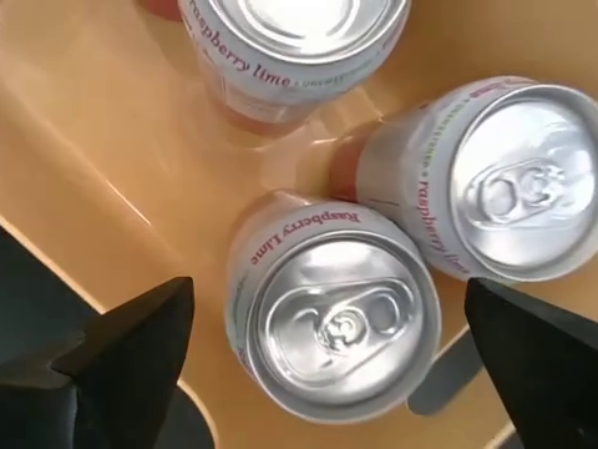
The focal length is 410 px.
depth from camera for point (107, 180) 0.199 meters
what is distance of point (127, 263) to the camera 0.180 meters
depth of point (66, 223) 0.160 meters
